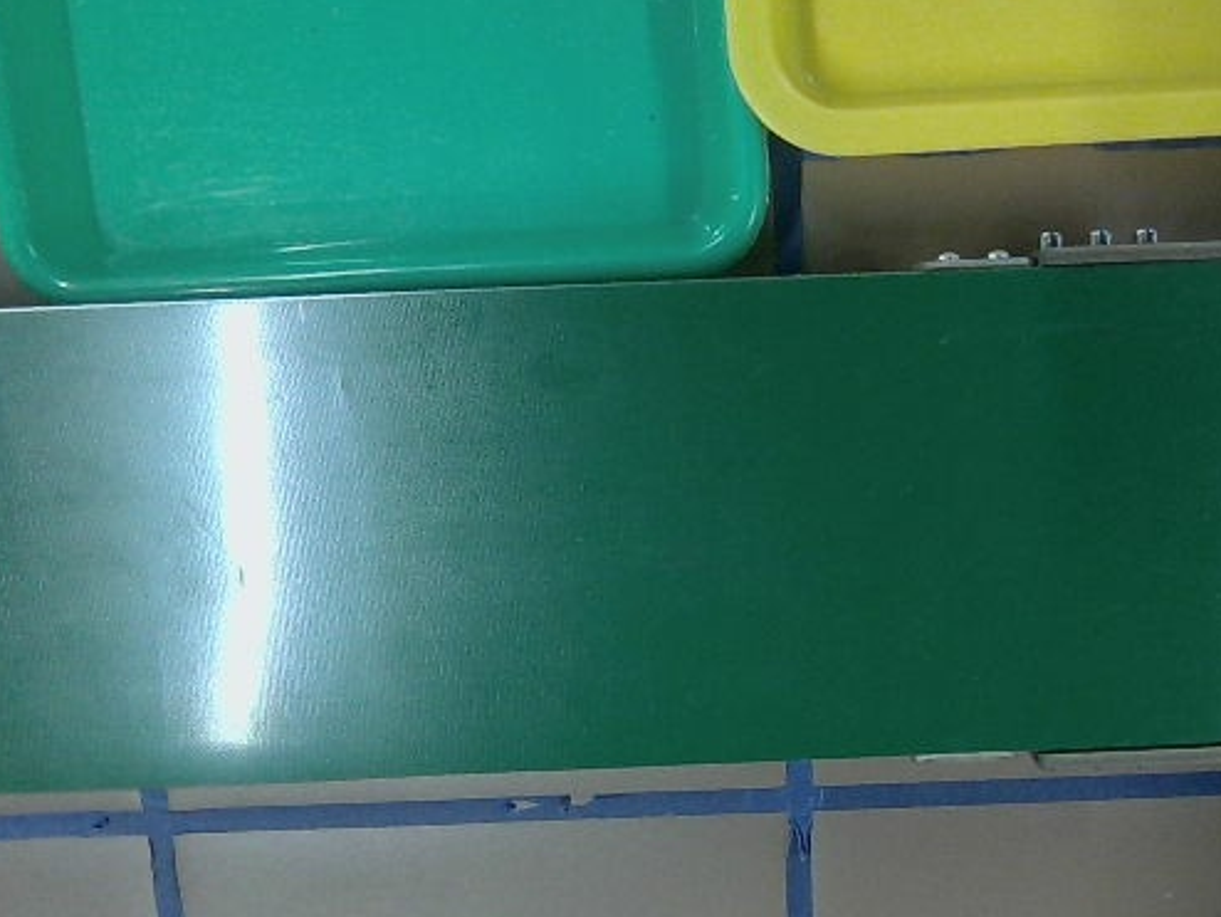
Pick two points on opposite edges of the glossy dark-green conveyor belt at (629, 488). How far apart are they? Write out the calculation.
Actual size ≈ 14.6 cm
Opposite edges: (622, 285), (640, 761)
Size in the image = √((640 − 622)² + (761 − 285)²) = 476 px
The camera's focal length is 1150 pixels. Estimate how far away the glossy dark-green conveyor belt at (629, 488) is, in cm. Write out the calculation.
Depth = focal length × actual size / size in the image = 1150 × 14.6 / 476 = 35.3 cm
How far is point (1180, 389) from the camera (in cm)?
34.2
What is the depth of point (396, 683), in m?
0.36
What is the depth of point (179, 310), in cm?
33.6
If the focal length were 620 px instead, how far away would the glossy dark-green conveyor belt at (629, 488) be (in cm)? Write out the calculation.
Depth = focal length × actual size / size in the image = 620 × 14.6 / 476 = 19.0 cm
